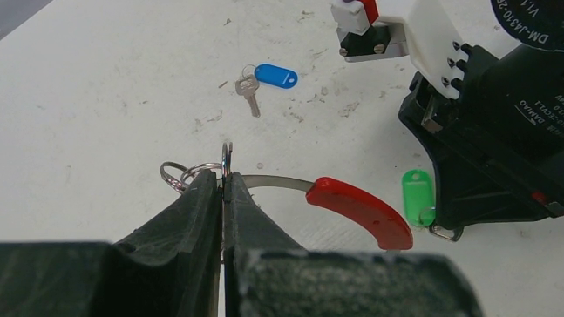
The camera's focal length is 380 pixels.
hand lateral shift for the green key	Right 15.5 centimeters
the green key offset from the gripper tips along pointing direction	8.2 centimeters
